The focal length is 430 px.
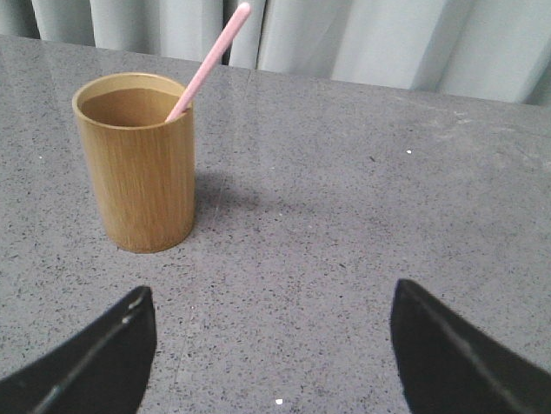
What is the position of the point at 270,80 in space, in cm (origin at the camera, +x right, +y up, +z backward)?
(-0.7, 18.4, -61.9)

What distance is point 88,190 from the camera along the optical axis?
1.365 ft

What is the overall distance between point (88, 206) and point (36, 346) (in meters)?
0.140

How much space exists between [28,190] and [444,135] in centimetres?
49.1

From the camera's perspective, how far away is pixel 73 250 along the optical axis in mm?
363

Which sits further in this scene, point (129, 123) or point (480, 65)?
point (480, 65)

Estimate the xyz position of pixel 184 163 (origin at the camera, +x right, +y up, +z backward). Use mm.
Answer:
(-70, 33, -326)

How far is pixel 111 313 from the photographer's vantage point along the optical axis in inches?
3.75

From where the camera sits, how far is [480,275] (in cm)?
39.7

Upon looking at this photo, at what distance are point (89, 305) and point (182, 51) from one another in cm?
43.9

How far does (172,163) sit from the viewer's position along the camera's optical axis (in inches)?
12.34

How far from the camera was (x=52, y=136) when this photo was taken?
0.471 meters

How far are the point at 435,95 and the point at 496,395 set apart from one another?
2.118ft

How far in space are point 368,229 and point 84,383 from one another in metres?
0.372

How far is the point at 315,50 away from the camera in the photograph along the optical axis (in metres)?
0.645

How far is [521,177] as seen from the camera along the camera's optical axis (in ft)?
1.695

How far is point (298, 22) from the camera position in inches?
23.65

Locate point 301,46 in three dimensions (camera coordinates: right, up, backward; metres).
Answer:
(0.038, 0.237, -0.630)

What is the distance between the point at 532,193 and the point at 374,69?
0.938 ft

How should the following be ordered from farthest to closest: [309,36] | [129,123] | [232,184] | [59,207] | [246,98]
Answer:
[309,36] → [246,98] → [232,184] → [59,207] → [129,123]

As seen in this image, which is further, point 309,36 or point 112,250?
point 309,36

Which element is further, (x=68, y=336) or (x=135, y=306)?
(x=68, y=336)

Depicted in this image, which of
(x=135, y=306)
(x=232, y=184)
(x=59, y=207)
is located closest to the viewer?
(x=135, y=306)
